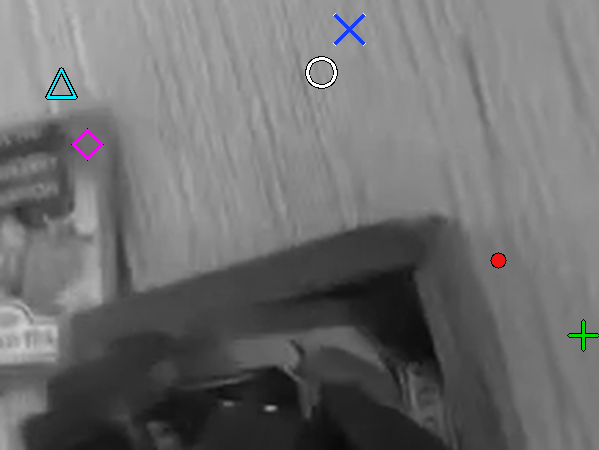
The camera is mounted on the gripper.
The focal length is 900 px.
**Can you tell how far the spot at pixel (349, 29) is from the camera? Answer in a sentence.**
Seen from the camera, the spot at pixel (349, 29) lies at a depth of 0.220 m.

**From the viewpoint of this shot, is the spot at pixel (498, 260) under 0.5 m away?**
yep

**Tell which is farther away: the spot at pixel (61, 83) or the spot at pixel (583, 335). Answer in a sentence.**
Between the spot at pixel (61, 83) and the spot at pixel (583, 335), the one lying at greater depth is the spot at pixel (61, 83).

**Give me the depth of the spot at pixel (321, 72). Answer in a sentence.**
The estimated depth of the spot at pixel (321, 72) from the camera is 0.221 m.

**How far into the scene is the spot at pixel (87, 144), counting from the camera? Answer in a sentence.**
The camera sees the spot at pixel (87, 144) at a depth of 0.234 m.

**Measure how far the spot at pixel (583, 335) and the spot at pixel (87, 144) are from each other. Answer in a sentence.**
The distance of the spot at pixel (583, 335) from the spot at pixel (87, 144) is about 0.131 m.

